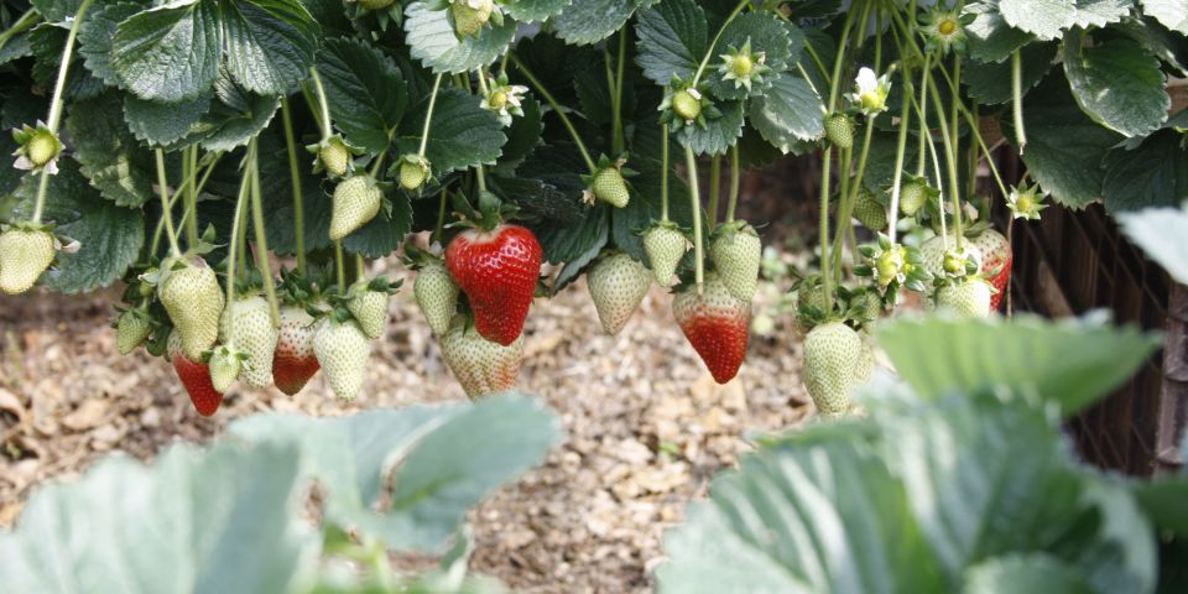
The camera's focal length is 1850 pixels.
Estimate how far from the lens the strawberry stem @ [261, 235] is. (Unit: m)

0.658 meters

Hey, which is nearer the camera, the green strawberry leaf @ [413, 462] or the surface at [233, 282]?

the green strawberry leaf @ [413, 462]

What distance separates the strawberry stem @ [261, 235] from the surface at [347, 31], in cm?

8.1 centimeters

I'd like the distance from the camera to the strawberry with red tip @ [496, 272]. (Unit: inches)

25.9 inches

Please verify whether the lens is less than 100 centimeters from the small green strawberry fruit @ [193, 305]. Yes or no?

yes

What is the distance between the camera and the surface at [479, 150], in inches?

25.3 inches

